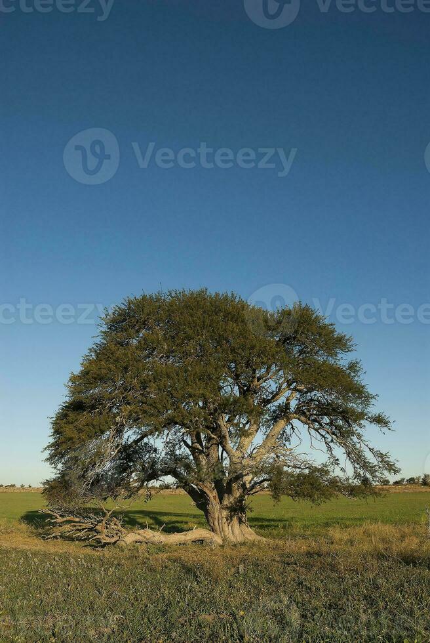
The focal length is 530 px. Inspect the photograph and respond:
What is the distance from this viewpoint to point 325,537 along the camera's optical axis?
23188 millimetres

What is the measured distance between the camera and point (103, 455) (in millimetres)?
23734

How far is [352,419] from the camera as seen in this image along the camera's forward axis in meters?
26.1

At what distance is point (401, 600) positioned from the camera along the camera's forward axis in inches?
382

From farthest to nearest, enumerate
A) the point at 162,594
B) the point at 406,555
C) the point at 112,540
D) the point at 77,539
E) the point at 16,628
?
the point at 77,539
the point at 112,540
the point at 406,555
the point at 162,594
the point at 16,628

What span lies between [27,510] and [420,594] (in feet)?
163

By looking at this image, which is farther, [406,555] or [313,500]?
[313,500]

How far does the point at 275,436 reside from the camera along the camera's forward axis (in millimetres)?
26203

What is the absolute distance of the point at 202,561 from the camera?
1573 cm

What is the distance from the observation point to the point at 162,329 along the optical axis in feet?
86.4

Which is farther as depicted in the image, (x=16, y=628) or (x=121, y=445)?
(x=121, y=445)

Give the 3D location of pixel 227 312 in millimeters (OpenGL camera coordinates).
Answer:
(645, 446, -26531)

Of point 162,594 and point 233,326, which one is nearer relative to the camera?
point 162,594

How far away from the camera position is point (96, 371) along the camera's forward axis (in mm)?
24562

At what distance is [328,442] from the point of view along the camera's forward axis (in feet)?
88.8

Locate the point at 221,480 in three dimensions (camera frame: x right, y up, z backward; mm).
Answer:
(295, -7540, -24953)

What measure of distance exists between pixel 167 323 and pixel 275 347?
18.3 feet

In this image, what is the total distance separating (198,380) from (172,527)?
16.2 metres

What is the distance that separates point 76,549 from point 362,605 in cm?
1715

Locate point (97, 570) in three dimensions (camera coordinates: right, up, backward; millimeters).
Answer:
(-3142, -6680, -14125)

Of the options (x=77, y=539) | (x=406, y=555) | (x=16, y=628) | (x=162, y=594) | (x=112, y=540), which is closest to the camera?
(x=16, y=628)

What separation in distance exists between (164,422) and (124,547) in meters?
5.40

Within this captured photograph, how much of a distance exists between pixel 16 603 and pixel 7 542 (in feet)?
57.3
